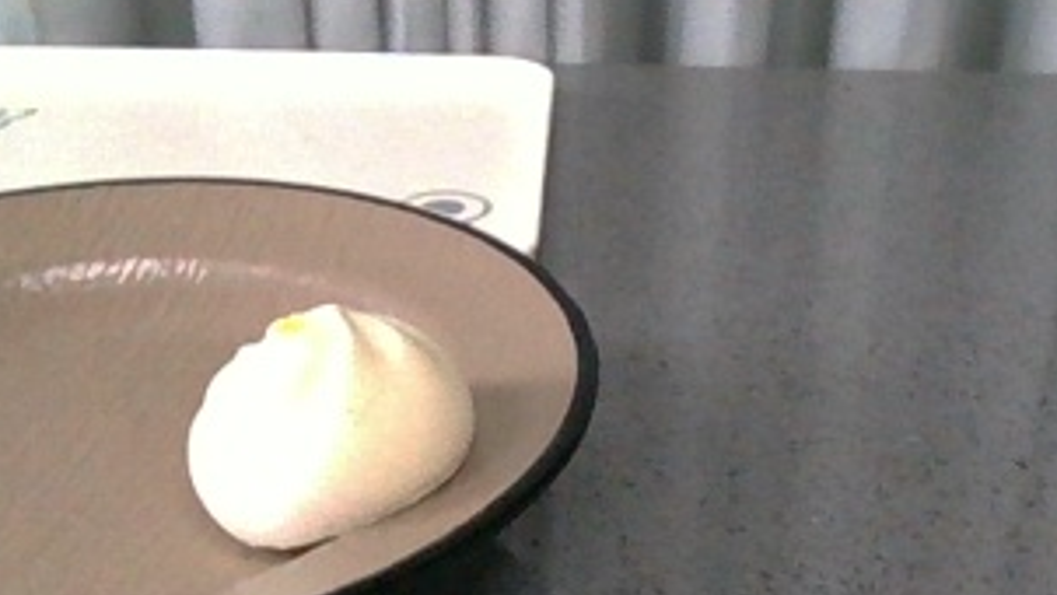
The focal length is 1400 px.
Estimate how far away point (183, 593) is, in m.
0.276
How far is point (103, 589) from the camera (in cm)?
27.8
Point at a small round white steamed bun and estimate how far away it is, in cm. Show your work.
Position in the image: (341, 418)
Opposite edges: (198, 485), (448, 360)
Apparent size = √((448 - 198)² + (485 - 360)²) = 280 px
True size ≈ 5.5 cm
Depth = focal length × true size / apparent size = 1400 × 5.5 / 280 = 27.5 cm
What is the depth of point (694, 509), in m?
0.347
